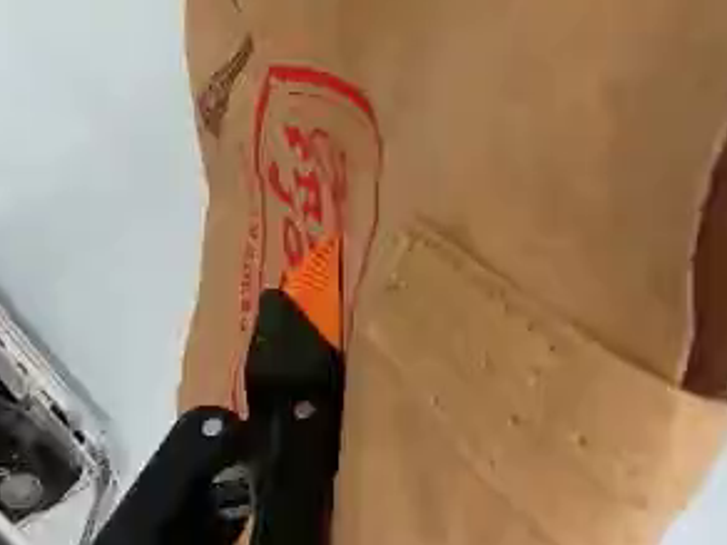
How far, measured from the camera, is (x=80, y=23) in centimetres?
78.2

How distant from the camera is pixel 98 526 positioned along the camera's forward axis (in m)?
0.90

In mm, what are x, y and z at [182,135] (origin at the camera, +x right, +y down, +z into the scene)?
(-269, -203, 856)

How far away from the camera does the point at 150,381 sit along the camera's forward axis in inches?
38.55

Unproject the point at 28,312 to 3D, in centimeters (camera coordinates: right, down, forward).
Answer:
(-50.6, 5.8, 90.6)

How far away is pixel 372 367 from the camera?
4.30 inches

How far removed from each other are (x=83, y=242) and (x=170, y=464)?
0.86 meters

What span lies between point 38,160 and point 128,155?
4.91 inches

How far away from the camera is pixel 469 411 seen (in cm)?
9.6

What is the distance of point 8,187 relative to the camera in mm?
840

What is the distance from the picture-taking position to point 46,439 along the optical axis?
859 millimetres

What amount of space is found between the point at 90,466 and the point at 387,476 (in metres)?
0.92

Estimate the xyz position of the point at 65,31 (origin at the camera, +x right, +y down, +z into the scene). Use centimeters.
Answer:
(-41.8, -33.7, 78.2)

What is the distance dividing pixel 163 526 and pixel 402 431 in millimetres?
46

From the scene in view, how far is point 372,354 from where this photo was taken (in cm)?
10.9

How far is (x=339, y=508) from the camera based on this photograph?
111 millimetres
